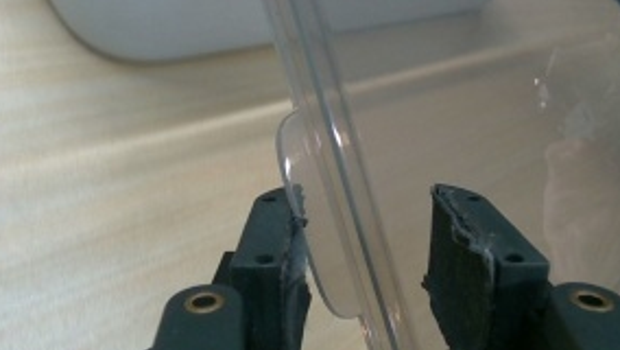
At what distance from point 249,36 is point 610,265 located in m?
0.188

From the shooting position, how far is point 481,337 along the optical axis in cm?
7.5

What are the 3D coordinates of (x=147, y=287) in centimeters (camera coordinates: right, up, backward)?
(-5.0, -3.5, -14.7)

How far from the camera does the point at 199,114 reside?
0.192 meters

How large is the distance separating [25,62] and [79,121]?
1.17 inches

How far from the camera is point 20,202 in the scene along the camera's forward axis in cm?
14.6

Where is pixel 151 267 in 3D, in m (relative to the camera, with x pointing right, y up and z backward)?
(-0.050, -0.029, -0.151)

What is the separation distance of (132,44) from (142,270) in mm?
86

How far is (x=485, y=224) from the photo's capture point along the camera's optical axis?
84 mm

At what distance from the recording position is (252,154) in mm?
192

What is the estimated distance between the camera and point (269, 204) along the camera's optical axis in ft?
0.320

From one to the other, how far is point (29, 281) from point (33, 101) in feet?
0.211

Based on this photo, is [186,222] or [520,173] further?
[520,173]

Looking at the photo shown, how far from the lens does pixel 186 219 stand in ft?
0.541

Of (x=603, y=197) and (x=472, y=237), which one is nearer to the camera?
(x=472, y=237)

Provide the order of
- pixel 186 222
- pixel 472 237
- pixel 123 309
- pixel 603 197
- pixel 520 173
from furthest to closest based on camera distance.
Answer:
pixel 603 197 → pixel 520 173 → pixel 186 222 → pixel 123 309 → pixel 472 237

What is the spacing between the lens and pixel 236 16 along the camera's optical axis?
0.195 m

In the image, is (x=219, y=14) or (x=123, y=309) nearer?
(x=123, y=309)

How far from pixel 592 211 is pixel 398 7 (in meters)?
0.135

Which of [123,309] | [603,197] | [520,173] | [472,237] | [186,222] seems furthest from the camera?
[603,197]

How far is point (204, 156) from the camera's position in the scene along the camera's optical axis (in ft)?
0.597

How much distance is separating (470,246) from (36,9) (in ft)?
0.610

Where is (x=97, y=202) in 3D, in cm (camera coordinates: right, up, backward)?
(-6.9, -0.9, -15.6)
